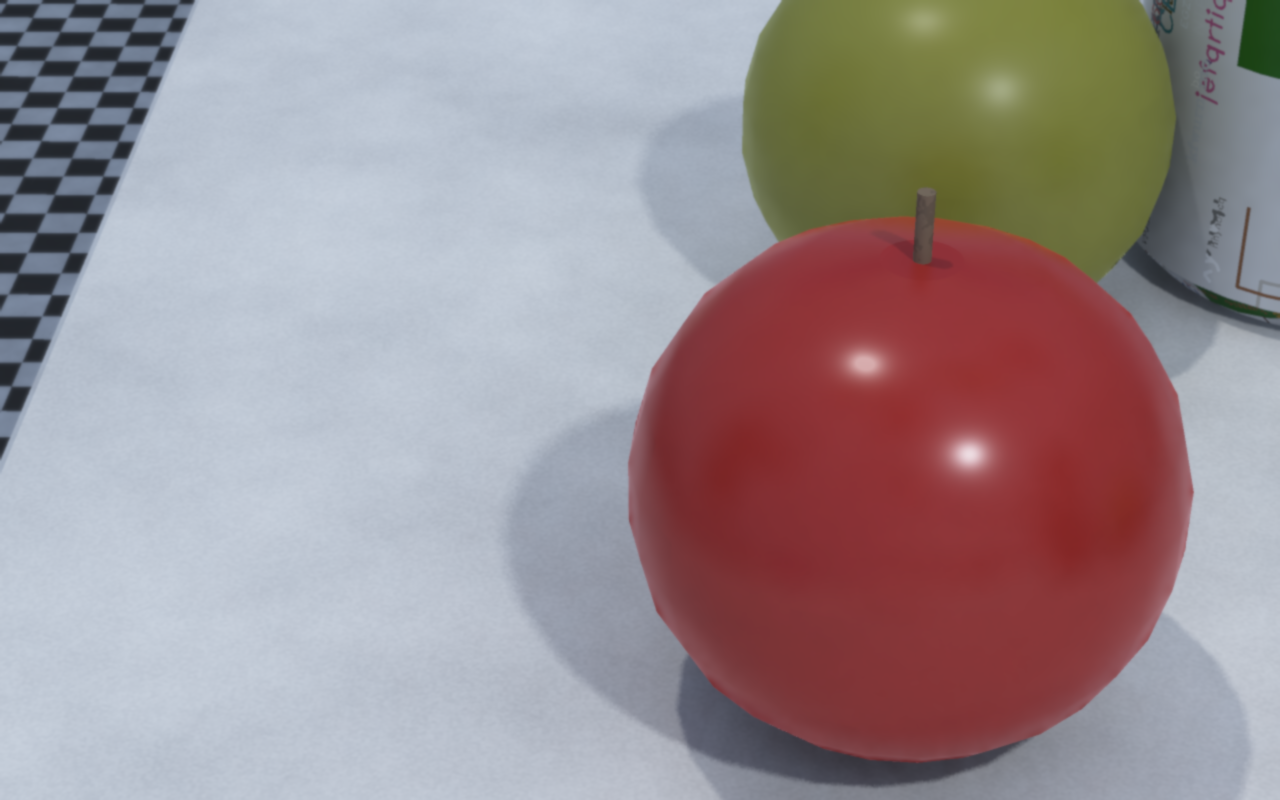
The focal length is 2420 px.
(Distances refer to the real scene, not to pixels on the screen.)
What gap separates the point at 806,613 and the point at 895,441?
2.5 cm

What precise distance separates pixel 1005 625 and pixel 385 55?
29.2cm

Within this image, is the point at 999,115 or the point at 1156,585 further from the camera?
the point at 999,115

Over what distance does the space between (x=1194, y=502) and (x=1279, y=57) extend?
0.08m

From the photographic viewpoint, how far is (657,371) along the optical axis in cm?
33.8

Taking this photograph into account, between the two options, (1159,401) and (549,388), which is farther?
(549,388)

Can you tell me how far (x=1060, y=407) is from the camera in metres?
0.31

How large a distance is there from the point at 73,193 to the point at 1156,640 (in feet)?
5.94

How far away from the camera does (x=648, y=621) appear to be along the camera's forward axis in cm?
37.6

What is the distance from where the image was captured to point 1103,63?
41.2 cm

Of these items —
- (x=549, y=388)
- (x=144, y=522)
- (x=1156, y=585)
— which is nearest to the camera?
(x=1156, y=585)

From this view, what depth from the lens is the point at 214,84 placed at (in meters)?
0.55

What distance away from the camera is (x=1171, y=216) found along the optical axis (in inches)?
17.89

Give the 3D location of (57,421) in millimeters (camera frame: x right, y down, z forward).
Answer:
(-103, 4, 425)

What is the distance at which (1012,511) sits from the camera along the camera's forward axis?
12.01 inches

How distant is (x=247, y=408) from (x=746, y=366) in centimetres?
14.0

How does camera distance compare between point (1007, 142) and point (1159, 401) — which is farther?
point (1007, 142)

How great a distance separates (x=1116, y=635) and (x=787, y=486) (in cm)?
5.0

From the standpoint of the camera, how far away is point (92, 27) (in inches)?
93.68

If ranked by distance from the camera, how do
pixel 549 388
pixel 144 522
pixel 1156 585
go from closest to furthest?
1. pixel 1156 585
2. pixel 144 522
3. pixel 549 388

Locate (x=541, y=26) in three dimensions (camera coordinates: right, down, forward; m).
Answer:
(-0.023, -0.088, 0.572)

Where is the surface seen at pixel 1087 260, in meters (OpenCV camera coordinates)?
(0.078, -0.024, 0.423)

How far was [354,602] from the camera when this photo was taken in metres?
0.38
